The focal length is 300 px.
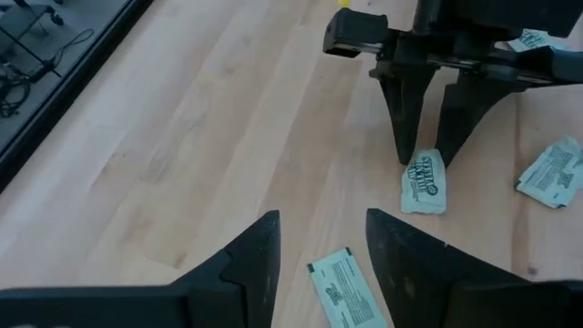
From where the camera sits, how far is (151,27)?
1.386ft

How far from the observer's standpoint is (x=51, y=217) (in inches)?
11.68

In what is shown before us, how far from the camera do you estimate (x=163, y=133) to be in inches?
12.55

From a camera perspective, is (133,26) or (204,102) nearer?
(204,102)

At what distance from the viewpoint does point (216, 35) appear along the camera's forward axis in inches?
15.06

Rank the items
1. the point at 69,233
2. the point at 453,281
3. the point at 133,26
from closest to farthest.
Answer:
1. the point at 453,281
2. the point at 69,233
3. the point at 133,26

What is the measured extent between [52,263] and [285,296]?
22.4cm

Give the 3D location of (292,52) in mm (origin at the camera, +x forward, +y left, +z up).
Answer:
(337, 1, 131)

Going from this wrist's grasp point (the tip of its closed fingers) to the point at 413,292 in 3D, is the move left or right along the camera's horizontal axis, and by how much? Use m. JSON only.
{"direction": "right", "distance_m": 0.020}

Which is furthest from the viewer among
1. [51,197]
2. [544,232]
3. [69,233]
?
[51,197]

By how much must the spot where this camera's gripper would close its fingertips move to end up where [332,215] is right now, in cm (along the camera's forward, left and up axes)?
(12.8, -2.1, -2.0)

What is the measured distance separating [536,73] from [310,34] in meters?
0.23

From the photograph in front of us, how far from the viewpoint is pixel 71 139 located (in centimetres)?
34.6

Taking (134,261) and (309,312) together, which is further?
(134,261)

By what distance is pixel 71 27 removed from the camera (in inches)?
88.57

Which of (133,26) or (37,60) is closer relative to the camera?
(133,26)

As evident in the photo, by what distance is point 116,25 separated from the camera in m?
0.42

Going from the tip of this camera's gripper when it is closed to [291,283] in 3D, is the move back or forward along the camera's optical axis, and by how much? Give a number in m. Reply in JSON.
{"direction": "forward", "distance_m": 0.110}

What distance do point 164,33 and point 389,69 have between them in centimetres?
34.3

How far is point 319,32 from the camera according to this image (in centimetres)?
34.3

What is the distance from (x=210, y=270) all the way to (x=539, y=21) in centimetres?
19.4

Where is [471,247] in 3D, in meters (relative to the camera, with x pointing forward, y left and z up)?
(0.205, -0.125, -0.056)

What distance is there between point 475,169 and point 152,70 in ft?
1.23

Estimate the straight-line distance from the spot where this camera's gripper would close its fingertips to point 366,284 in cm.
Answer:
12.5

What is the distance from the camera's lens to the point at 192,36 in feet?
1.28

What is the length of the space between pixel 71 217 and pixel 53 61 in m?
2.45

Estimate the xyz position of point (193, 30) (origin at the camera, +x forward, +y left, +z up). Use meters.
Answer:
(0.398, 0.136, 0.185)
